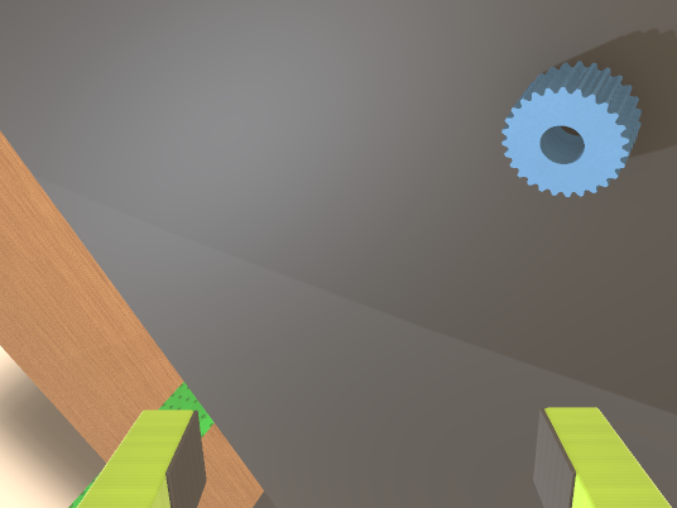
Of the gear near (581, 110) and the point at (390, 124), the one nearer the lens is the gear near (581, 110).
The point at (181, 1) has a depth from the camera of 0.183 m.
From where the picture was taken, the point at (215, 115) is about 0.208 m away.
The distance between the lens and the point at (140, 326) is 2.526 m.
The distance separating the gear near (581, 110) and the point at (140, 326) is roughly 2.589 m.
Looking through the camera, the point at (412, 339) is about 0.229 m away.
